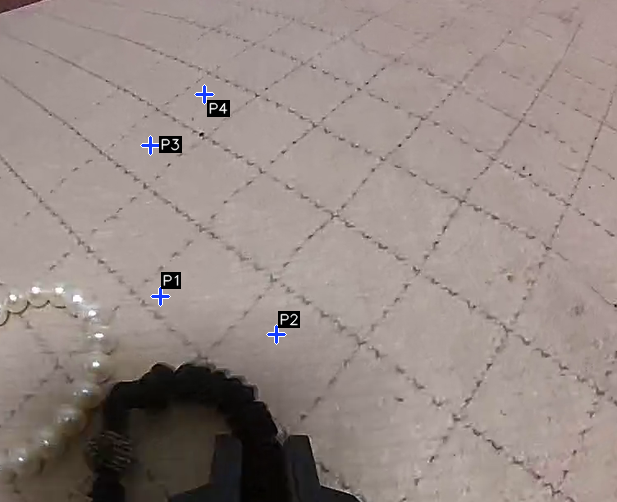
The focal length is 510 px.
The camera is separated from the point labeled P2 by fourteen centimetres.
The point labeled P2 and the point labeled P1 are four centimetres apart.
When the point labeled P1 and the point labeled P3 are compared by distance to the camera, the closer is the point labeled P1.
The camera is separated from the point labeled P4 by twenty-three centimetres.
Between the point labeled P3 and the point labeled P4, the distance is four centimetres.
